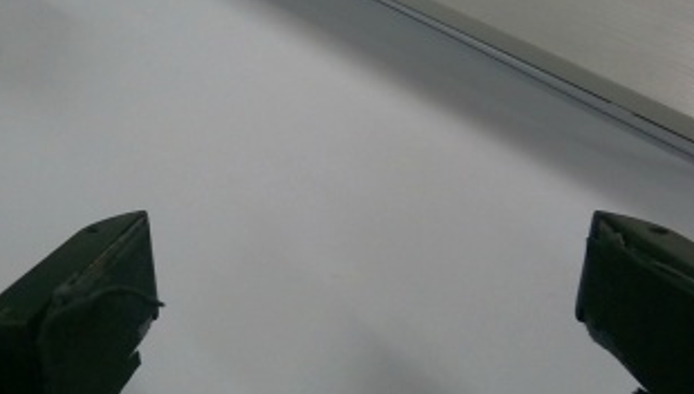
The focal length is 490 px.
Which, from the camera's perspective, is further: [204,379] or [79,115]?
[79,115]

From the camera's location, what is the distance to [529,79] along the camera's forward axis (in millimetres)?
232

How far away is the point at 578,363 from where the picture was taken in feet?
0.509

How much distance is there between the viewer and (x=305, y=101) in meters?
0.228

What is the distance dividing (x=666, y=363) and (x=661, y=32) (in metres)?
0.206

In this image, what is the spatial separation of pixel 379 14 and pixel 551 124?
11.1 cm

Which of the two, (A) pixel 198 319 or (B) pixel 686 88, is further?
(B) pixel 686 88

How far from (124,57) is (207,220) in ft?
0.399

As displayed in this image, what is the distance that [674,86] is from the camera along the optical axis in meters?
0.207

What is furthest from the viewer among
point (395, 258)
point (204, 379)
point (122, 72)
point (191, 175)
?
point (122, 72)

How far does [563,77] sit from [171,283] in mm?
187

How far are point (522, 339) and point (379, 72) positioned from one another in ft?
0.454

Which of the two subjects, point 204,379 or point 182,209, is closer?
point 204,379

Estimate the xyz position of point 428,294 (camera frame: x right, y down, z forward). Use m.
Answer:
(0.028, 0.034, 0.170)

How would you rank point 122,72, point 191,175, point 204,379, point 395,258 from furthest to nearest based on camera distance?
1. point 122,72
2. point 191,175
3. point 395,258
4. point 204,379

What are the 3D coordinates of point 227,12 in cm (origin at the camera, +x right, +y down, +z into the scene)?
(-6.8, -10.4, 27.4)

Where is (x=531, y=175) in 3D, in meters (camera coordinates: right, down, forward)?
(0.074, -0.008, 0.199)

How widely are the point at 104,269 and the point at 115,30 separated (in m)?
0.240

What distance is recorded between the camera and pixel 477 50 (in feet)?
0.805

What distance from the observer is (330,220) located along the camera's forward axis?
18.9 cm

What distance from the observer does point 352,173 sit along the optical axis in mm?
202

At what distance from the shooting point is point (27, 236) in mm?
187

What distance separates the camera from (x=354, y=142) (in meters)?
0.212
